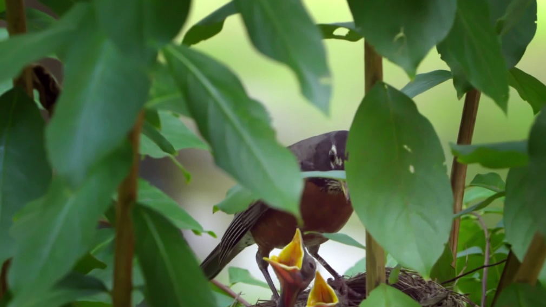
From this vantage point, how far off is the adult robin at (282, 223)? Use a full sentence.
Along the camera's viewing axis, the adult robin at (282, 223) is 0.733 metres out.
